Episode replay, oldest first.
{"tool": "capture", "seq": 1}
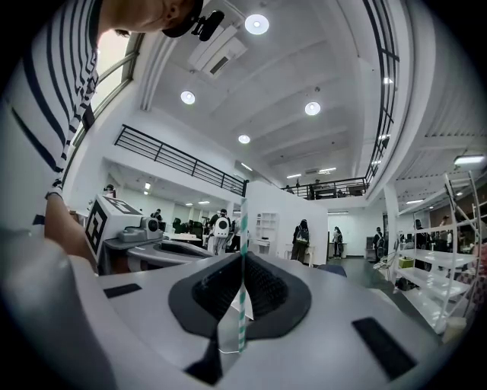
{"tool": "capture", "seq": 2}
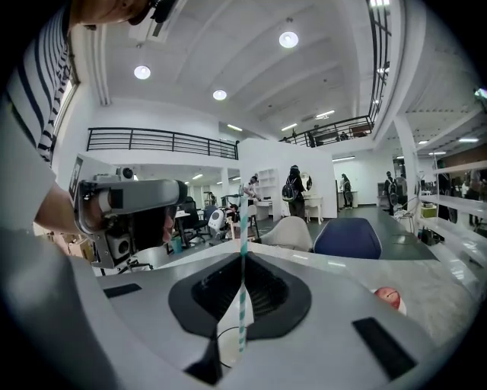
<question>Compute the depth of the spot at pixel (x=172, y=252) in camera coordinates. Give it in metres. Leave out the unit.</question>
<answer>2.13</answer>
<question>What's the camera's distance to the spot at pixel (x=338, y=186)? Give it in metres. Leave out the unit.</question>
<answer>4.44</answer>
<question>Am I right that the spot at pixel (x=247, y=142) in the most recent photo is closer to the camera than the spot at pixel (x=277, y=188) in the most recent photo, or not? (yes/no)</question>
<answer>no</answer>
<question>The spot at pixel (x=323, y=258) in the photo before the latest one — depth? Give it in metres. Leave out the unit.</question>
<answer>3.08</answer>
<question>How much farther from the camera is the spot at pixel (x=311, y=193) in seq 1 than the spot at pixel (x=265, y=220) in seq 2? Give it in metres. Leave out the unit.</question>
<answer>1.01</answer>
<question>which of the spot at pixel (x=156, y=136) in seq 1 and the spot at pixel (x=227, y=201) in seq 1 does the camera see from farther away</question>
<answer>spot at pixel (x=227, y=201) in seq 1</answer>
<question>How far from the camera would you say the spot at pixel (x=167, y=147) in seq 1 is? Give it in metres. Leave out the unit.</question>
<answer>3.71</answer>
